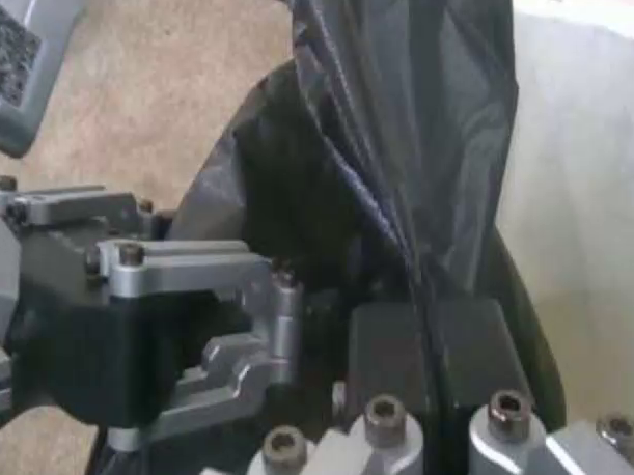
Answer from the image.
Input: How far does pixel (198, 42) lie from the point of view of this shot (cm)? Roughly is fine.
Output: 70
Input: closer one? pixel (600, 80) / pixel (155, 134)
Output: pixel (600, 80)
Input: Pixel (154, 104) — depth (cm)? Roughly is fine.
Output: 66
